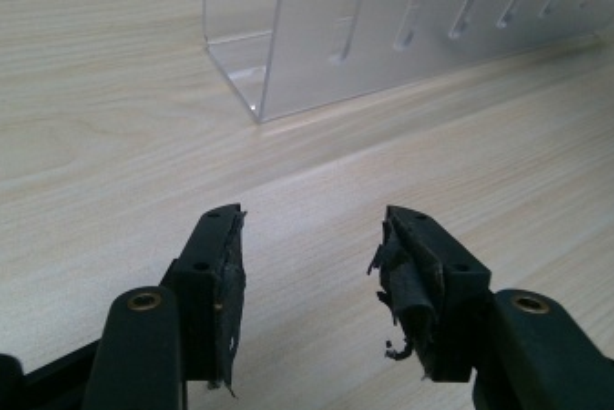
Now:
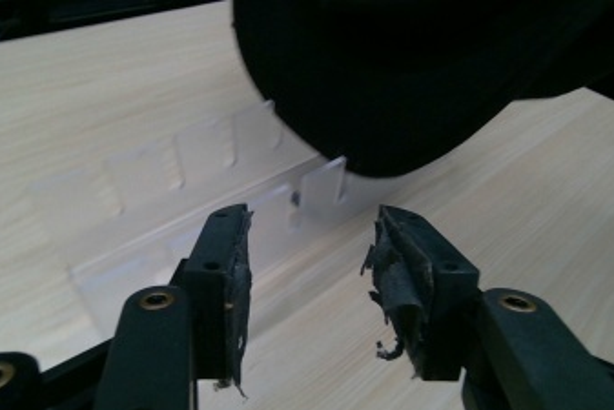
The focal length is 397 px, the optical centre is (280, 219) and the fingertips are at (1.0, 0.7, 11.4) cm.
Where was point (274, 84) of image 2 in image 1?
out of view
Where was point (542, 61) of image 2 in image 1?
out of view
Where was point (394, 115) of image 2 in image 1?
out of view
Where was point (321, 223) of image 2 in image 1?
[452, 51]
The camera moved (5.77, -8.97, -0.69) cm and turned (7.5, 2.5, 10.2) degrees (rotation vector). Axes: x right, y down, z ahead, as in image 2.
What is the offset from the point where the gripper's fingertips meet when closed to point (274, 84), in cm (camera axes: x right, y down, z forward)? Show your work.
Same point in image 1: out of view, so can't triangulate
Estimated depth ≈ 24.0 cm
Right of the camera = (x - centre x) * depth / focal length = (274 - 280) * 24.0 / 397 = -0.4 cm
Down from the camera = (y - centre y) * depth / focal length = (84 - 219) * 24.0 / 397 = -8.2 cm
Offset = (right, down, depth) - fingertips = (-0.4, -8.2, 24.0) - (1.0, 0.7, 11.4) = (-1.4, -8.9, 12.6) cm
Would the fingertips close on that exact spot? no
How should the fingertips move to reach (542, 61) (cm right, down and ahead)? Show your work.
Same point in image 1: out of view, so can't triangulate
Estimated depth ≈ 15.4 cm
Right of the camera ≈ 10.3 cm
Down from the camera ≈ -6.2 cm
Offset = (right, down, depth) - fingertips = (10.3, -6.2, 15.4) - (1.0, 0.7, 11.4) = (9.3, -6.9, 4.0) cm
Would the fingertips close on that exact spot? no
